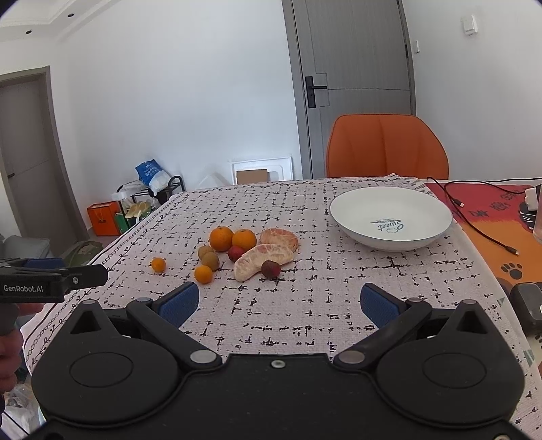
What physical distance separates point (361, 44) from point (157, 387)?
6.460 ft

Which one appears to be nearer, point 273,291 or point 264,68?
point 273,291

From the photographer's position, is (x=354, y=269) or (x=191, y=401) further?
(x=354, y=269)

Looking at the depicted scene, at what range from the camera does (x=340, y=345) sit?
8.53 inches

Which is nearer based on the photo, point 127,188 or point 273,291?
point 273,291

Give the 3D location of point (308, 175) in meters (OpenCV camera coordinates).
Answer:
(0.231, -0.360, 1.891)

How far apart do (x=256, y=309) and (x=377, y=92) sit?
178.7 cm

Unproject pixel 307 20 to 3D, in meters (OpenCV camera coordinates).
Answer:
(0.208, -1.434, 1.358)

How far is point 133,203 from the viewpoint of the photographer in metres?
2.086

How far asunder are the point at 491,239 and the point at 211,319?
0.455m

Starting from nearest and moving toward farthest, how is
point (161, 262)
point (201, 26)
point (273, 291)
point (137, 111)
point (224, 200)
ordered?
point (273, 291) → point (161, 262) → point (224, 200) → point (201, 26) → point (137, 111)

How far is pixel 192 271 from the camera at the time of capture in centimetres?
36.1

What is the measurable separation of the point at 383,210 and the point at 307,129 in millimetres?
1458

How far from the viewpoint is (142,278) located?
0.349m

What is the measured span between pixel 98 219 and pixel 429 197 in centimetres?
282.2

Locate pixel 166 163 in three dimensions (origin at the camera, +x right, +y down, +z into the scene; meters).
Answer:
(-0.966, -0.515, 2.007)

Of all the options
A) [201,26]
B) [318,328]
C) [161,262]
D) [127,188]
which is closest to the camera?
[318,328]

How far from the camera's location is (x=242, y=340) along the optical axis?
237mm

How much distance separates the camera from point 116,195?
1.970 meters

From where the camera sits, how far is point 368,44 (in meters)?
1.379

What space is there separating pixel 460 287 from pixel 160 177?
210.2cm

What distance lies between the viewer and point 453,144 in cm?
110.6

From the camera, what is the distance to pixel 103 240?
2.203 m
